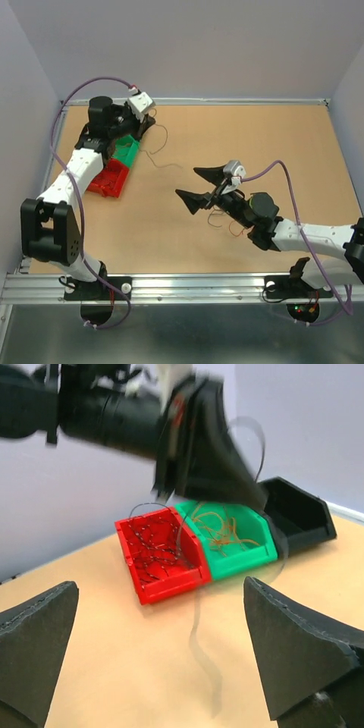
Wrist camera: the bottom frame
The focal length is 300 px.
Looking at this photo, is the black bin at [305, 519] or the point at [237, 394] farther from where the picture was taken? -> The point at [237, 394]
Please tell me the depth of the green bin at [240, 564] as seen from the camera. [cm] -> 50 cm
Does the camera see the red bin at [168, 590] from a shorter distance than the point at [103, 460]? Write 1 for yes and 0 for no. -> 1
